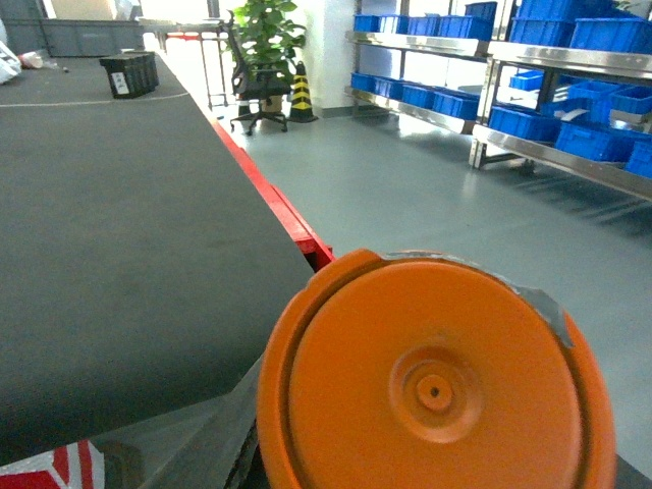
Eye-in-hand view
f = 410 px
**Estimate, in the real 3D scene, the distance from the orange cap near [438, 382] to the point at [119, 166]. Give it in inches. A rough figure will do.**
37

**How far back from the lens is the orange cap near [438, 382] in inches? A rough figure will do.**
3

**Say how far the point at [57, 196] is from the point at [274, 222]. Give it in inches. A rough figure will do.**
16

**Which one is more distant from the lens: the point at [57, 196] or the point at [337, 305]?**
point at [57, 196]

